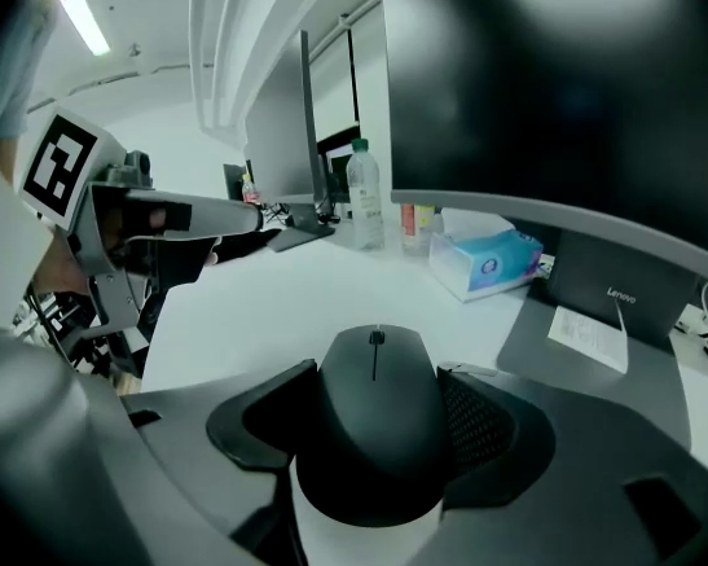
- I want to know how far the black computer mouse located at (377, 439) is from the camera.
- approx. 68 millimeters
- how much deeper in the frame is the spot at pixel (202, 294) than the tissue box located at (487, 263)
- approx. 158 millimeters
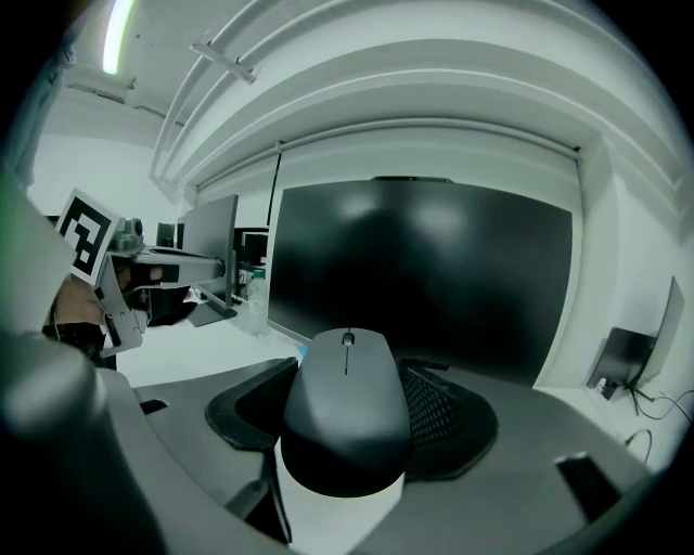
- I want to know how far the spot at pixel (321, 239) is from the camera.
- approx. 280 millimeters
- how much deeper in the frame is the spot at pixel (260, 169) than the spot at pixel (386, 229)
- approx. 785 millimeters
